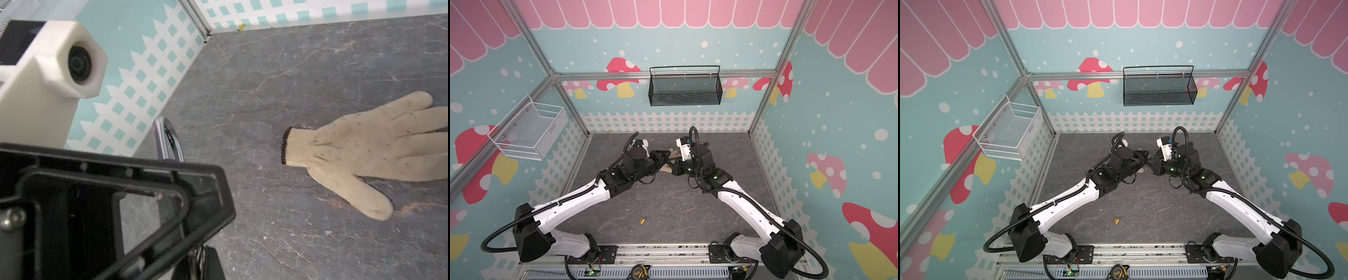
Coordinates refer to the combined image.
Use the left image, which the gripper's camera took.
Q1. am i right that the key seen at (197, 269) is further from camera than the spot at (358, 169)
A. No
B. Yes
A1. A

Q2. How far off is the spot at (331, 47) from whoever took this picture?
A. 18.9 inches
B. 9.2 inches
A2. A

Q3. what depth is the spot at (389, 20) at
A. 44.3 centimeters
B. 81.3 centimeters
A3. A

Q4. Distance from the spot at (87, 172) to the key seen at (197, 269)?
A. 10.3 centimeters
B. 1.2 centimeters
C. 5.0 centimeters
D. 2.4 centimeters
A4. C

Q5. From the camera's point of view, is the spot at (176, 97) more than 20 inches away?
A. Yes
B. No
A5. A

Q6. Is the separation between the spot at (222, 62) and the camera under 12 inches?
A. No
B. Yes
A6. A

